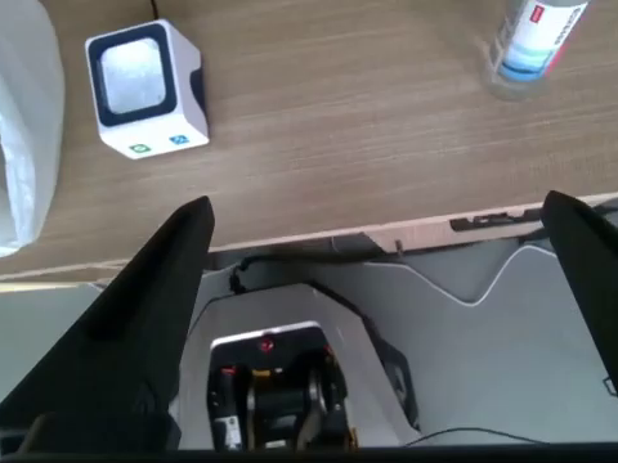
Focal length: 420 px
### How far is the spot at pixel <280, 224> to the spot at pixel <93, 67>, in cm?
23.8 cm

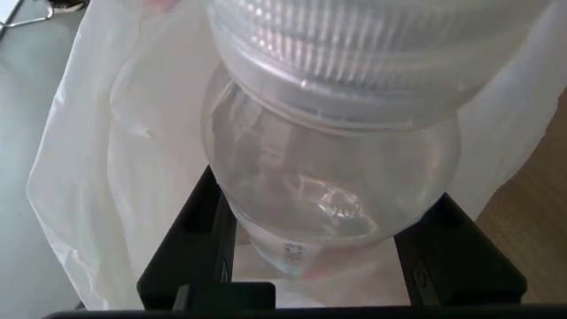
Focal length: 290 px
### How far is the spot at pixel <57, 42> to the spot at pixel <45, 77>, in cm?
44.3 cm

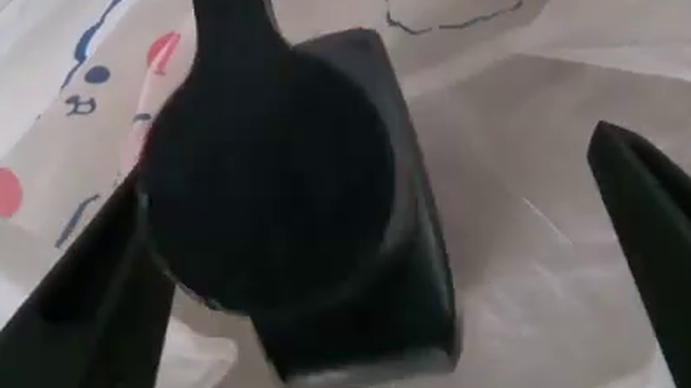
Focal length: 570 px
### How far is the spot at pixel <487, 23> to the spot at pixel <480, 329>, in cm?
10.3 cm

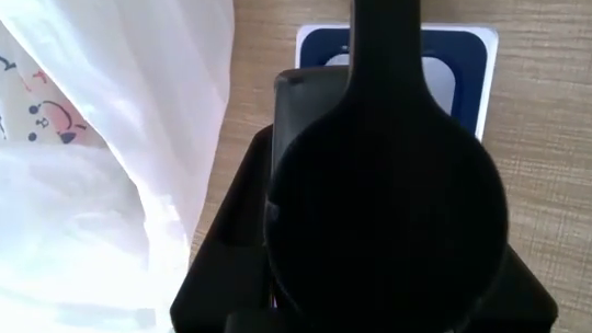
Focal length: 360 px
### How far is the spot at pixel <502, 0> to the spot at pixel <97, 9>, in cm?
21.8 cm

